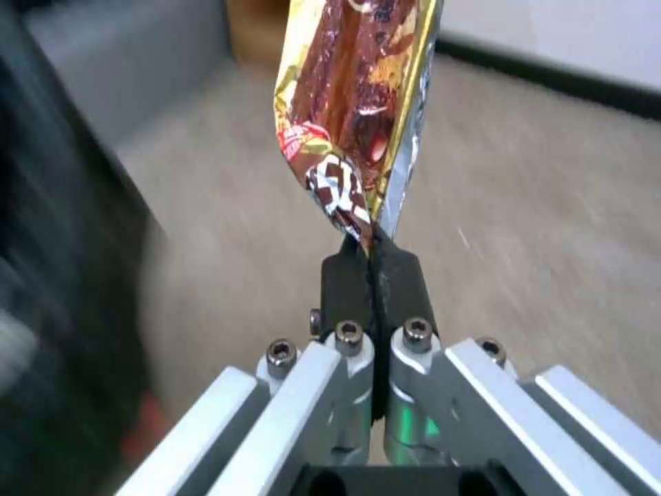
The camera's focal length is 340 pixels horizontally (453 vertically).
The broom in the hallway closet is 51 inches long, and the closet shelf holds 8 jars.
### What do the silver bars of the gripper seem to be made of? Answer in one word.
Metal

### Is the spot at (581, 291) less than 0.27 m out from the lens? Reply YES or NO.
NO

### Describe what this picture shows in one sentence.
A robotic gripper with black fingertips and silver linkages pinches a shiny brown and gold wrapper above a blurry beige floor.

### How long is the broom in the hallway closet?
51 inches

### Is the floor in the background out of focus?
Yes, the floor looks blurry.

